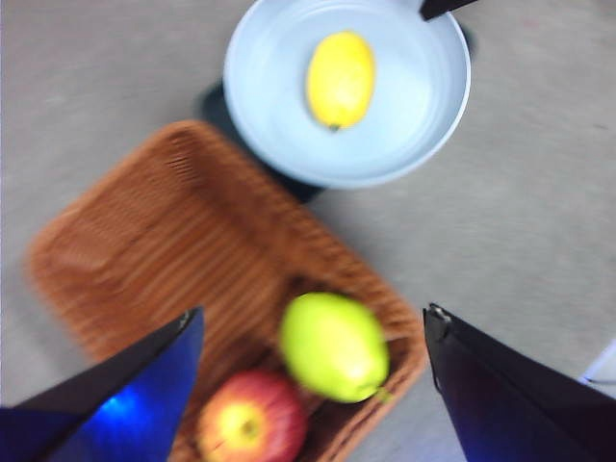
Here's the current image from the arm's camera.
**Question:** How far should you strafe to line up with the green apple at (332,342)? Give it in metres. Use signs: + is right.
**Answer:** 0.012

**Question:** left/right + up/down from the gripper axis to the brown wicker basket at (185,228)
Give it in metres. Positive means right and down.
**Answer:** -0.124, 0.072

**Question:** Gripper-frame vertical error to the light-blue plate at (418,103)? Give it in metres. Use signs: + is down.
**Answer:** -0.039

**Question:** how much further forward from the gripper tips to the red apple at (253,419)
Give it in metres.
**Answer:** 0.119

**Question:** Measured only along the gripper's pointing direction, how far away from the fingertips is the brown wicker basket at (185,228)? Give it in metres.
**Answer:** 0.277

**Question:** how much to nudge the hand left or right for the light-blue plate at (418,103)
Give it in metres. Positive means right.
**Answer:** 0.101

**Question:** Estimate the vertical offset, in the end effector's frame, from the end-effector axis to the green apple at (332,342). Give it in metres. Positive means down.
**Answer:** 0.105

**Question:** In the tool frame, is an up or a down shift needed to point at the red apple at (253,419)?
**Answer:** down

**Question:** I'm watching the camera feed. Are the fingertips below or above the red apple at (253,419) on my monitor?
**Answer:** above

